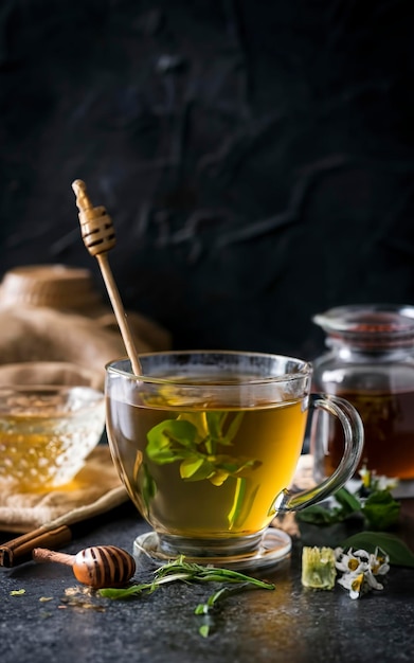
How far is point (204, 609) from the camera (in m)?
0.686
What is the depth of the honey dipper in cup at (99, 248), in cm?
72.4
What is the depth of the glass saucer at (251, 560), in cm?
72.0
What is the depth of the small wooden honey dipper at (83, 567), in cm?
68.1
